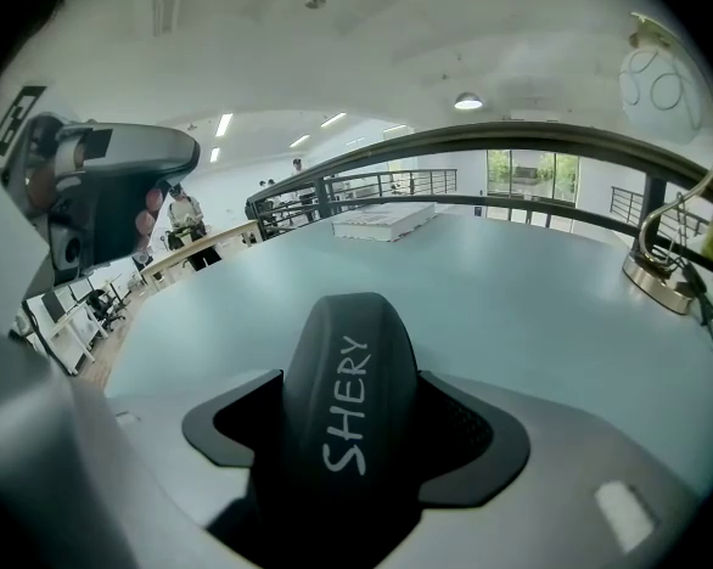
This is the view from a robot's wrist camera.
Could you work out the distance between the surface at (251, 201) and the surface at (248, 286)?
Answer:
It comes to 94.0 inches.
Estimate the true distance between the surface at (416, 168) and the surface at (344, 162).
Answer:
That's roughly 175.1 inches.
what is distance of the surface at (248, 286) to the camera
Answer:
About 11.2 inches from the camera.
What depth would a depth sensor at the camera report for the surface at (251, 201)?
Answer:
Estimated at 80.9 inches.
What's the distance to the surface at (486, 161) from the camera position?
Answer:
Around 163.0 inches.
Is the surface at (352, 324) farther from the camera than the surface at (416, 168), or is it the other way around?
Answer:
The surface at (416, 168) is the more distant one.
How far is the surface at (486, 161) located from the surface at (344, 235)?
Answer:
They're about 252.3 inches apart.
